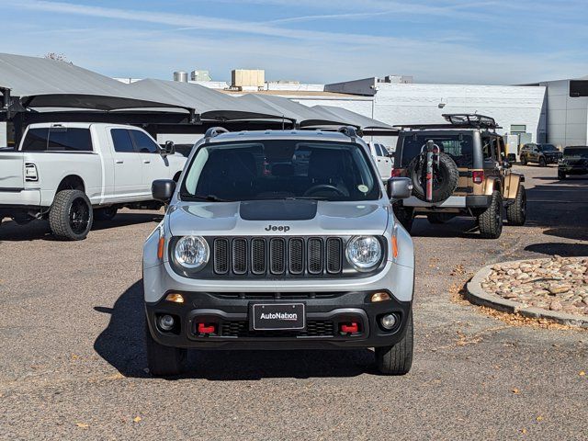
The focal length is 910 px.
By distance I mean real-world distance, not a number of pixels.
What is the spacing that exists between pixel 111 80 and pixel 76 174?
9665 mm

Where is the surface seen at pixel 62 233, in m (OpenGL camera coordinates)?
(-3.77, -0.22, -14.81)

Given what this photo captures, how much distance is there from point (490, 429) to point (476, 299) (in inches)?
165

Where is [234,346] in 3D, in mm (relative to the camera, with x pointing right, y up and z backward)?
(-386, -823, -5938)

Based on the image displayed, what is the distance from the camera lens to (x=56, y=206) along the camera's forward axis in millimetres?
14773

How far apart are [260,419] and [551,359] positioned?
8.62 feet

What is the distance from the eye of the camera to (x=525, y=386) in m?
6.17

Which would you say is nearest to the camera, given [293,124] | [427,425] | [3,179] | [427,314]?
[427,425]

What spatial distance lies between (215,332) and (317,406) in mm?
811

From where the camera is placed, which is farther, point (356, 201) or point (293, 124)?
point (293, 124)

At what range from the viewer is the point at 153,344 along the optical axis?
6.20 meters

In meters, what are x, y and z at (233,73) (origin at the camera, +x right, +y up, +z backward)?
(-4.59, 11.25, -69.56)

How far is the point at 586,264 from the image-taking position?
11242mm

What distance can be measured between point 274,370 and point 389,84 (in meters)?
55.6

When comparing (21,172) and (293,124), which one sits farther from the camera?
(293,124)

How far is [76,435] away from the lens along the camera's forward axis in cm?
514

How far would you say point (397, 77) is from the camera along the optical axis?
71.8 meters

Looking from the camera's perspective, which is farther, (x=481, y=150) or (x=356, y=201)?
(x=481, y=150)

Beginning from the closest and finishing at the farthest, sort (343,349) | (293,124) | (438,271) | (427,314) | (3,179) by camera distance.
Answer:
(343,349) < (427,314) < (438,271) < (3,179) < (293,124)

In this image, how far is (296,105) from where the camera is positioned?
34594 millimetres

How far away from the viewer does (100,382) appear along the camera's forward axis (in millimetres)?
6285

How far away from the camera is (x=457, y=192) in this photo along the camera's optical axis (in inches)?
604

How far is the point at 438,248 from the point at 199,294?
9020 millimetres
